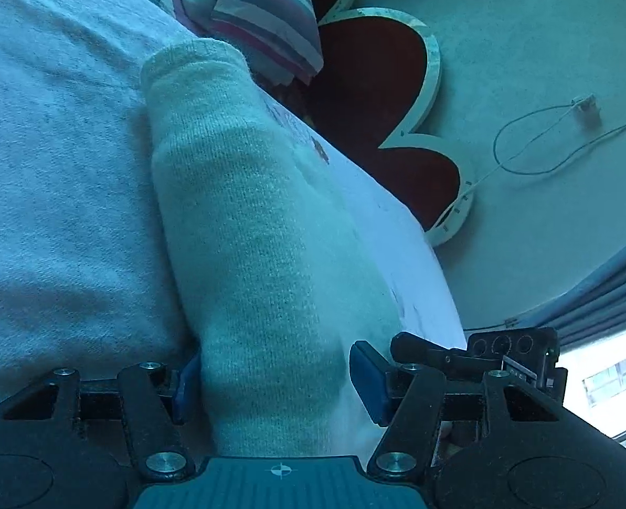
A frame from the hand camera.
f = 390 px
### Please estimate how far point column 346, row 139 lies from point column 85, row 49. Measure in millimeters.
About 1362 millimeters apart.

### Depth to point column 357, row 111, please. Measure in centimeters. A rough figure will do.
I'd say 142 centimeters.

